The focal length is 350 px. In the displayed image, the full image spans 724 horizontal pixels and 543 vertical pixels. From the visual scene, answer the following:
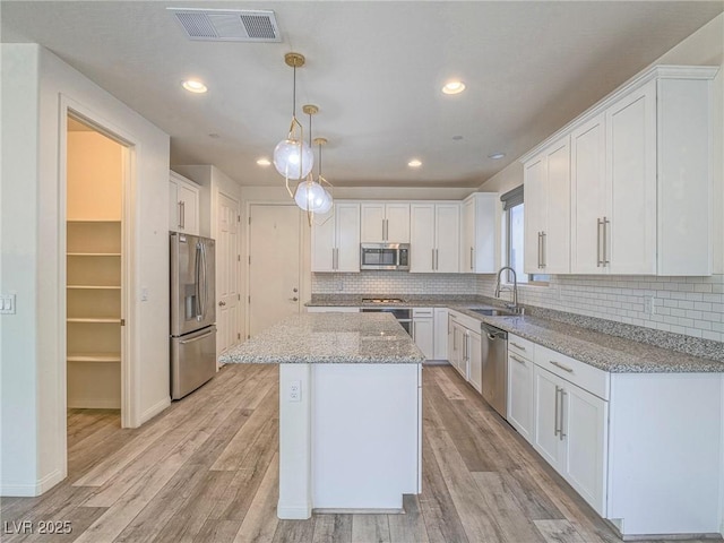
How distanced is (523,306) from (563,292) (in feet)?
2.29

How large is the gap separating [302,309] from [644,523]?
471 cm

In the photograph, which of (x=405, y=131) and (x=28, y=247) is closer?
(x=28, y=247)

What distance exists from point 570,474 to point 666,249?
1.41m

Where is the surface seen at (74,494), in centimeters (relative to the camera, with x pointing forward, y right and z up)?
(215, -178, -138)

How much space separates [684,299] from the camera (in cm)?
204

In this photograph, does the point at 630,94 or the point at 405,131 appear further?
the point at 405,131

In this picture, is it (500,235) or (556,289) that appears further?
(500,235)

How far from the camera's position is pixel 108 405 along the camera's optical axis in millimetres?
3490

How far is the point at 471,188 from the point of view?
5.65m

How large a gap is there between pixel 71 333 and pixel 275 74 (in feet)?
10.7

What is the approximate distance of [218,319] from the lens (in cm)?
484

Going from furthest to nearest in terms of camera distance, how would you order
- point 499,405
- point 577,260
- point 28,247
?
point 499,405
point 577,260
point 28,247

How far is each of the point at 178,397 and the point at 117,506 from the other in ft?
5.44

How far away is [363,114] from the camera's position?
3.02 metres

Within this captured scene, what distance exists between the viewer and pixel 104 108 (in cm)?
269

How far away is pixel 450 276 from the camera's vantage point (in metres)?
5.54

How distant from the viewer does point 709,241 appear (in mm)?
1854

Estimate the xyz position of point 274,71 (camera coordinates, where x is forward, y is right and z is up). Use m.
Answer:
(2.35, -0.59, 1.35)

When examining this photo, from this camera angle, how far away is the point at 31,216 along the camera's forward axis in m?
2.14

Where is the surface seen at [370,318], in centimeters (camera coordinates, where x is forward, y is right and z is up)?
(337, 8, -45)

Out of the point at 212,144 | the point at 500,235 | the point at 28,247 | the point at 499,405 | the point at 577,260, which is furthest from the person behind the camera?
the point at 500,235

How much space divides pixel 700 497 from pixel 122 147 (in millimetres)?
4666
